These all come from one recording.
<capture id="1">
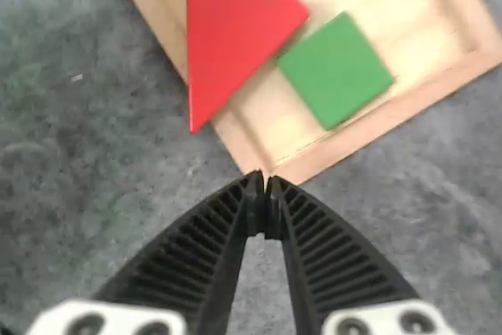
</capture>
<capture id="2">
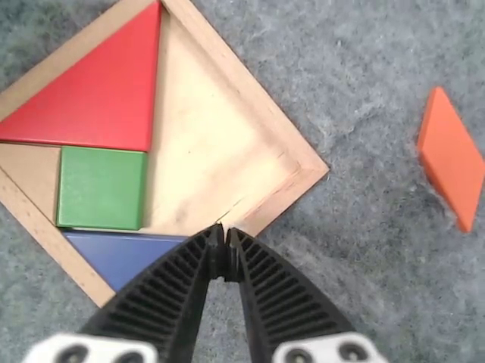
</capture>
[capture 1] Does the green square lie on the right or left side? right
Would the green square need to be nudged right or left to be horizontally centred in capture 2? right
